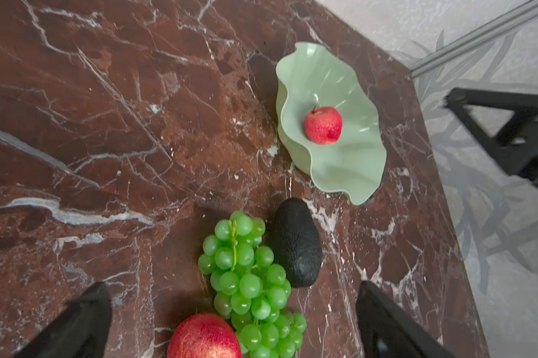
Sideways, where's the dark avocado compared to the fingertips? Give it in cm.
=> 6.9 to the right
Give me the in-plane correction for aiming the gripper at the red apple near <205, 353>. Give it in cm.
=> 1.9 to the left and 14.5 down
Is the dark avocado still farther away than 10 cm along the line the tool tip is pointing?
=> yep
19 cm forward along the gripper axis — would that still leave it short of the fruit bowl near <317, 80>?
=> yep
Could you tell me how far to the left or right the fruit bowl is from the fingers? Give it in cm.
=> 14.6 to the right
How far forward along the tool axis does the red apple near <205, 353> sit relative to the gripper's fingertips? Give it in cm.
=> 6.0
